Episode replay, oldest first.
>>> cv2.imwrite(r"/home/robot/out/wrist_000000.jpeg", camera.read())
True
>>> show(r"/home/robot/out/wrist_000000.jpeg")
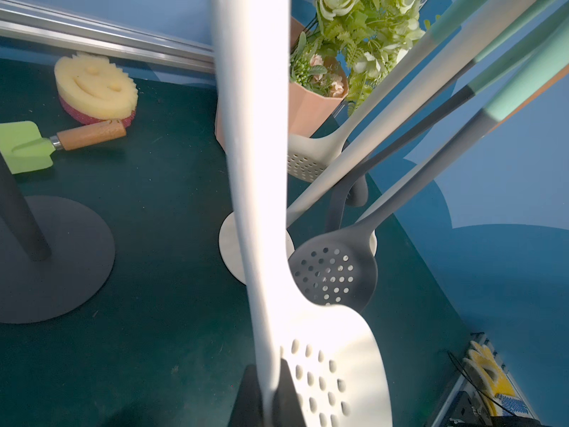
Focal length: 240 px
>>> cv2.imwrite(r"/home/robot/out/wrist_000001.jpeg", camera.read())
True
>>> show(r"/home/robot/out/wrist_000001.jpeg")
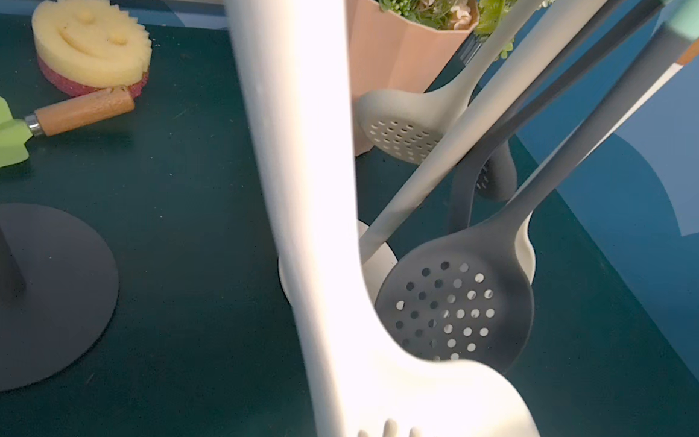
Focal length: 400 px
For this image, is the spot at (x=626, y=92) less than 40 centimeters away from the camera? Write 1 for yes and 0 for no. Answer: 1
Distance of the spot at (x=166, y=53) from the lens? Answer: 46.1 centimeters.
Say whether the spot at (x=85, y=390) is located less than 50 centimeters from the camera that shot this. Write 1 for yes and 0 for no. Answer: 1
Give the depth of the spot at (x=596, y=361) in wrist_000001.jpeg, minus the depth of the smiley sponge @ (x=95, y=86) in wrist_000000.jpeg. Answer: 19.2 centimeters.
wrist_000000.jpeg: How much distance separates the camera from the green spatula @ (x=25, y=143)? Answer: 26.6 centimeters.
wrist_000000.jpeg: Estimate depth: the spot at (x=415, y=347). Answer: 47.6 centimeters.
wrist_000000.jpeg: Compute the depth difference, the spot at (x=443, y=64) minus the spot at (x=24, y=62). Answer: -14.2 centimeters.
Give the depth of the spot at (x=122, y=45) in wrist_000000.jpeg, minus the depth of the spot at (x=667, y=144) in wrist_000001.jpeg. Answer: -24.0 centimeters.
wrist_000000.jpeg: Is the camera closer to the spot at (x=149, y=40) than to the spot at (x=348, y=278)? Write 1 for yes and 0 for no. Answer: 0
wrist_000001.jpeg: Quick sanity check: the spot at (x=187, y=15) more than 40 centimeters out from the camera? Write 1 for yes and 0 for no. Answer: 1
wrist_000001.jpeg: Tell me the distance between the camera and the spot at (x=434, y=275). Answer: 25.1 centimeters.
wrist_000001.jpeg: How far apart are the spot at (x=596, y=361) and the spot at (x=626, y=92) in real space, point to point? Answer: 43.4 centimeters.
